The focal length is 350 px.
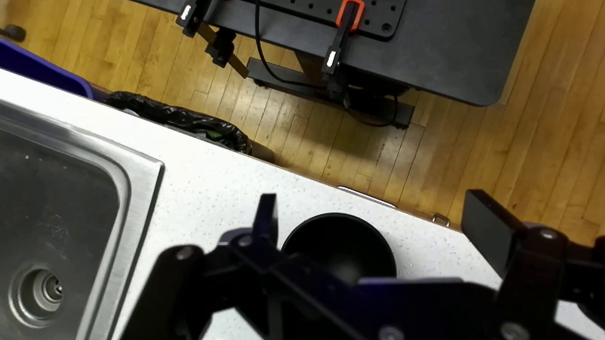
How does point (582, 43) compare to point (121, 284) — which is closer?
point (121, 284)

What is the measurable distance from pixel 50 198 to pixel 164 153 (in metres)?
0.341

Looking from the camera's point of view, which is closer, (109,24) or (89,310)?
(89,310)

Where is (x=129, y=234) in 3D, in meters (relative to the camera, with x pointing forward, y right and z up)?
(0.453, -0.229, -0.084)

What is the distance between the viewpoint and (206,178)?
44.2 centimetres

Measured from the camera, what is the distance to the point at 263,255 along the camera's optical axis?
0.349ft

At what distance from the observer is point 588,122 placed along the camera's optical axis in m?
1.194

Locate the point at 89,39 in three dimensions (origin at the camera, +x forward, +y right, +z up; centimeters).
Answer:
(146.2, -91.0, 55.3)

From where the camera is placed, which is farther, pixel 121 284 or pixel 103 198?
pixel 103 198

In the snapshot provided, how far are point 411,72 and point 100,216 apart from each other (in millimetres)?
558

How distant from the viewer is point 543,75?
121.8cm

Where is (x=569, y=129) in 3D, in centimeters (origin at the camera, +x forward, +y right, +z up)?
(120.5, 91.7, 14.5)

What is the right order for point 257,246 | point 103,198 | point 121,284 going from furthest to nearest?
point 103,198
point 121,284
point 257,246

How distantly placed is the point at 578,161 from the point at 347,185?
0.801m

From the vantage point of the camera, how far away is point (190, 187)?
0.445 metres

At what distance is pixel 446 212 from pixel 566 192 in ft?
1.329

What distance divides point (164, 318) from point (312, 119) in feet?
4.182

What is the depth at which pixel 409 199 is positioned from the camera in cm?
129.4

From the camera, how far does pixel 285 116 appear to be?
1.347 metres

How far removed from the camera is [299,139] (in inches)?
52.78

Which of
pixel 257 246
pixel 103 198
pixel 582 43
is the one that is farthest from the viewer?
pixel 582 43

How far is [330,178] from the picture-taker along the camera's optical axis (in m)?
1.327

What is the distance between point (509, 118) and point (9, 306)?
4.865 ft
